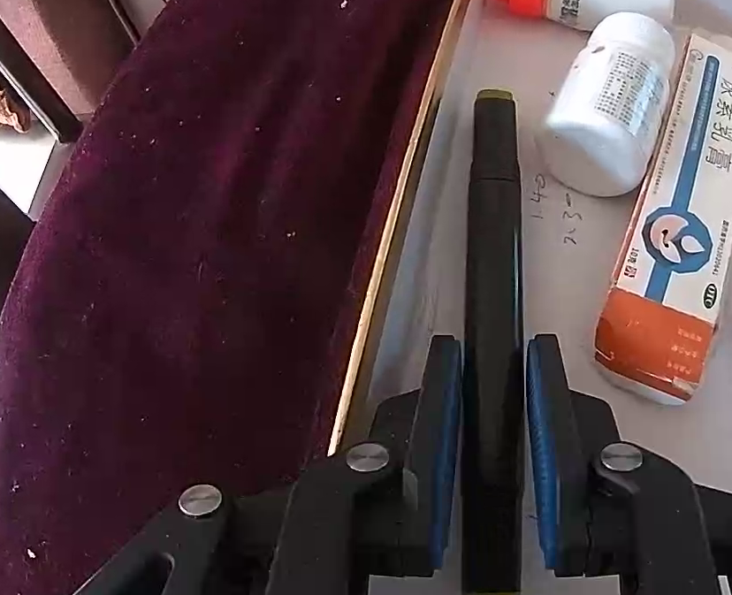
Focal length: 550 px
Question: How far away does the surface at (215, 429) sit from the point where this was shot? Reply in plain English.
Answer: The depth of the surface at (215, 429) is 5.4 inches.

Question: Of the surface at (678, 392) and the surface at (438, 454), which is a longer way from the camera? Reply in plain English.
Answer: Between the surface at (678, 392) and the surface at (438, 454), the object deeper in the scene is the surface at (678, 392).

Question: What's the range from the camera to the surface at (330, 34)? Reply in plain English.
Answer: The distance between the lens and the surface at (330, 34) is 7.2 inches.

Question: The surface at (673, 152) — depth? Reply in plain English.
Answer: From where the picture was taken, the surface at (673, 152) is about 5.2 inches away.

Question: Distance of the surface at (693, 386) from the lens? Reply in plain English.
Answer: Relative to the camera, the surface at (693, 386) sits at a depth of 4.3 inches.

